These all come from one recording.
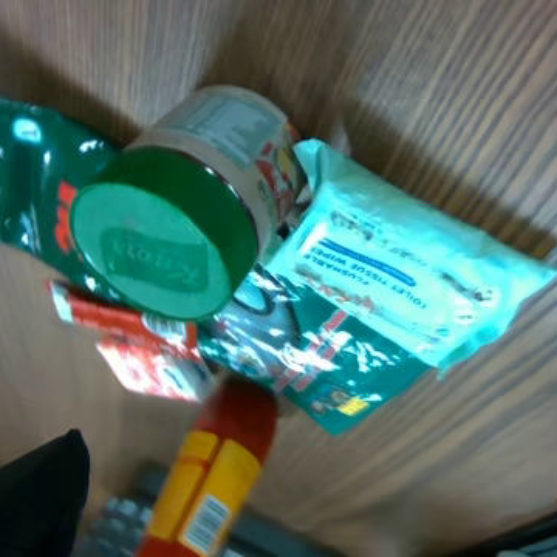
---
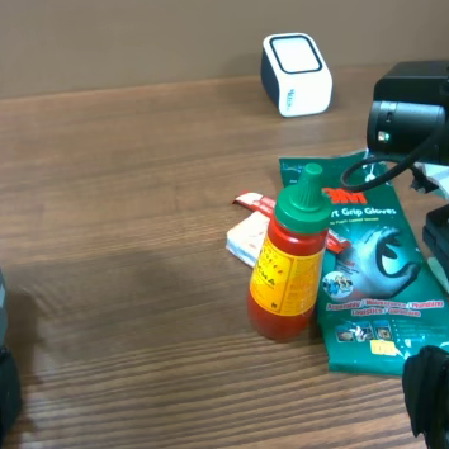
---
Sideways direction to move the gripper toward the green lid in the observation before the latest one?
left
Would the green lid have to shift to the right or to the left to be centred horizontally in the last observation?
left
